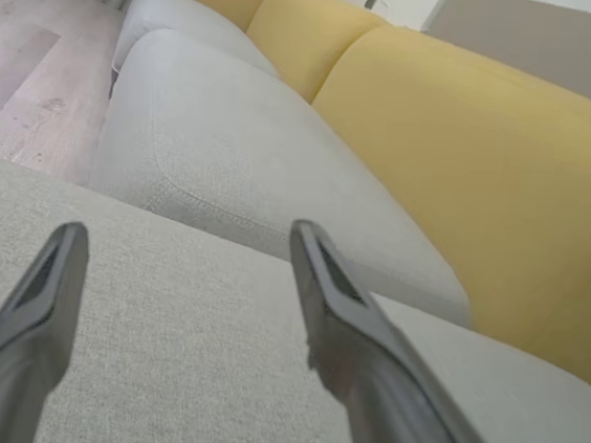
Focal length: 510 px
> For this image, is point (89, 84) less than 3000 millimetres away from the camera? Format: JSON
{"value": true}
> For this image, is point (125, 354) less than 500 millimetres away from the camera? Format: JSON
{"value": true}
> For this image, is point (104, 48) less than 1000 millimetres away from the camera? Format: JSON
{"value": false}
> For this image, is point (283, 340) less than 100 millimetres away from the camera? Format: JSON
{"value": false}
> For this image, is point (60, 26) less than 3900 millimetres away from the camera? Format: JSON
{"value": true}
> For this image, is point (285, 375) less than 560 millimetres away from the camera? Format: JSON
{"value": true}
